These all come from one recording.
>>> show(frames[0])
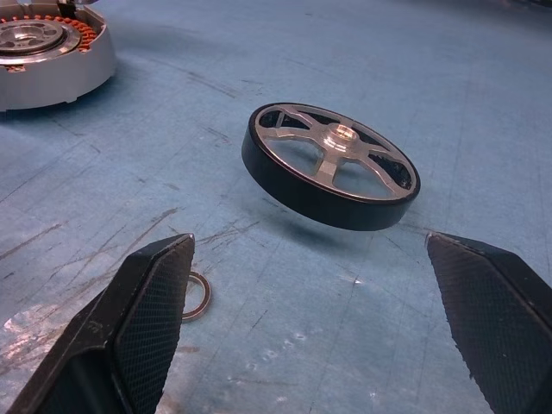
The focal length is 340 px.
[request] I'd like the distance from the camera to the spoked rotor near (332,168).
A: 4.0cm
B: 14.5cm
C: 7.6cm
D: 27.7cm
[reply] B
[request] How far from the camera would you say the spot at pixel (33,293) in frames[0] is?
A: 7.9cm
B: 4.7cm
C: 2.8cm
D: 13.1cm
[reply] D
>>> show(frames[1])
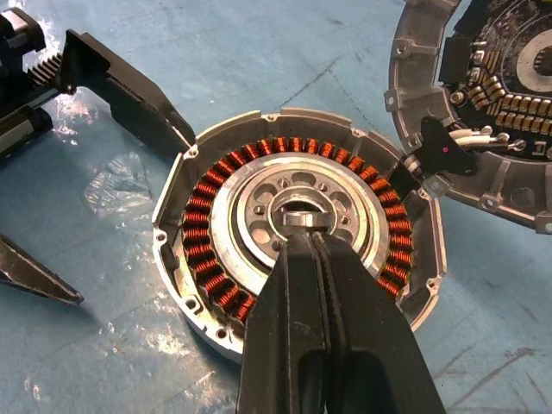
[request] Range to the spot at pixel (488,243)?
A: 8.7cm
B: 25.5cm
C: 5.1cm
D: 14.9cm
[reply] D
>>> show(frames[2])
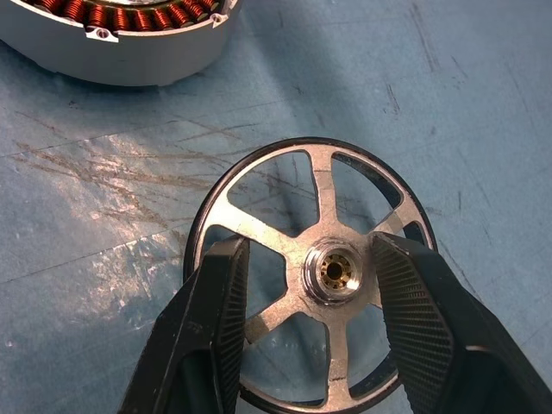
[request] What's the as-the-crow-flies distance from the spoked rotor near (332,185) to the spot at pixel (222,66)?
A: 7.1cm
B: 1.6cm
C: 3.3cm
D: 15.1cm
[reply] A
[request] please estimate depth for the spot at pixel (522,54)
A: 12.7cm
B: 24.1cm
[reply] B
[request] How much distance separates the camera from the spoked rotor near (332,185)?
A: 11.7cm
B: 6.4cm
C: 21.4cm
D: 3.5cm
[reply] A
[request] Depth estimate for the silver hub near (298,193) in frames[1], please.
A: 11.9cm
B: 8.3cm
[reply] A
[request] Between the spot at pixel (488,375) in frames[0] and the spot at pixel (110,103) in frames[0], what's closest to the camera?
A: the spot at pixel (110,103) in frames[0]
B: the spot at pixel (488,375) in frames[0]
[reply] B
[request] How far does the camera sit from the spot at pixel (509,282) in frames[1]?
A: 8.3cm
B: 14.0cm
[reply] B
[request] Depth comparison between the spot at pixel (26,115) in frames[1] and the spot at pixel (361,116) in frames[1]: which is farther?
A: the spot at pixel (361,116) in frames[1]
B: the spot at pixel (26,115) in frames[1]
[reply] A
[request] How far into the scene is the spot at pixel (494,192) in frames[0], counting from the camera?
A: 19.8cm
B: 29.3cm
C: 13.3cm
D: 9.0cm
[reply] A
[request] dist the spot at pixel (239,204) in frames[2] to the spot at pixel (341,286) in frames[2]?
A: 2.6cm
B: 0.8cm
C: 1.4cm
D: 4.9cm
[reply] D
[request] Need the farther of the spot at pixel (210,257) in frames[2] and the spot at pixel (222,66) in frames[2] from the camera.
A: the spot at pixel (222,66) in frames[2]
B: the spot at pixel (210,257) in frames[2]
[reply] A
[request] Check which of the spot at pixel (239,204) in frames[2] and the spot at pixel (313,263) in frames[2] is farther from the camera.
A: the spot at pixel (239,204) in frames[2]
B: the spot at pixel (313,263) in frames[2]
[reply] A
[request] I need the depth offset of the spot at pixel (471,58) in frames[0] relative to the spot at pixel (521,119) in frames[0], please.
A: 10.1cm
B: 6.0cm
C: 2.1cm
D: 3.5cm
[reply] B
